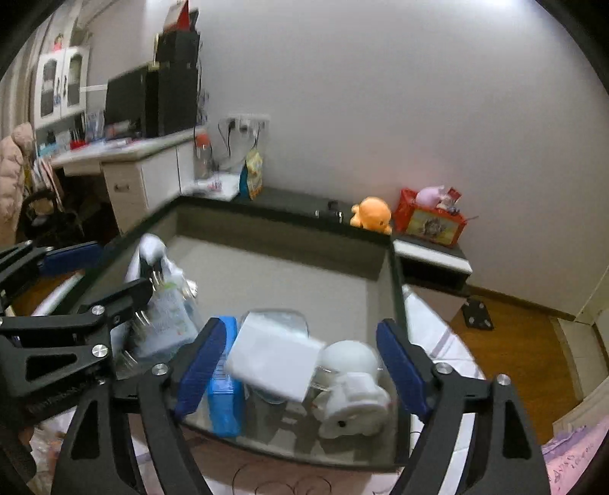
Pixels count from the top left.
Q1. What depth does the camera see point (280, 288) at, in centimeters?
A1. 24.5 centimeters or so.

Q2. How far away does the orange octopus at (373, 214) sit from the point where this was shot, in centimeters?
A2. Roughly 92.1 centimeters.

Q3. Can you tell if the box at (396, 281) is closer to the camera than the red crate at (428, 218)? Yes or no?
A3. Yes

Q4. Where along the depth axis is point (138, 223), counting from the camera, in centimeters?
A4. Estimated at 21.6 centimeters.

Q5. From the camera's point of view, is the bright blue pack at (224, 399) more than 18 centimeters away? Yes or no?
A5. No

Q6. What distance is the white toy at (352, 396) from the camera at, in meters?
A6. 0.112 meters or so.

